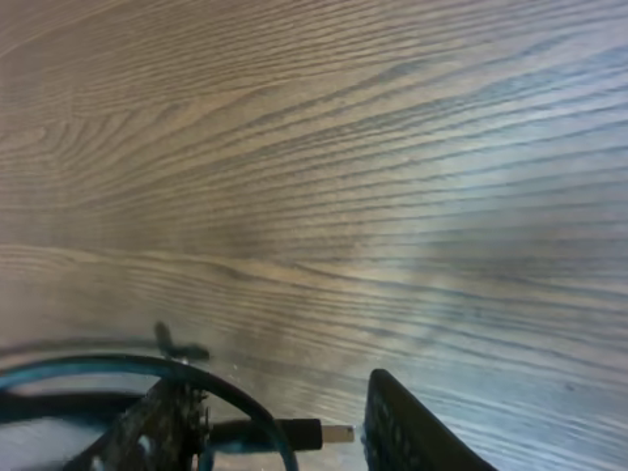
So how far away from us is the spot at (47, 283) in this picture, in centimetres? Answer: 43.1
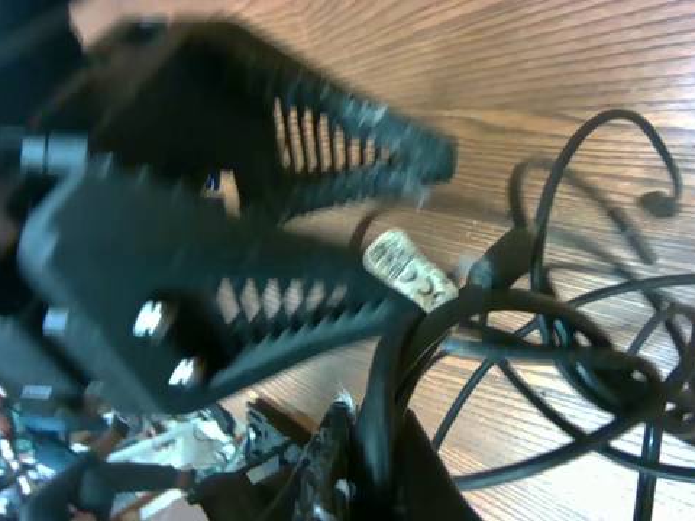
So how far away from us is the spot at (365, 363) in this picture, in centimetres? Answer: 47.5
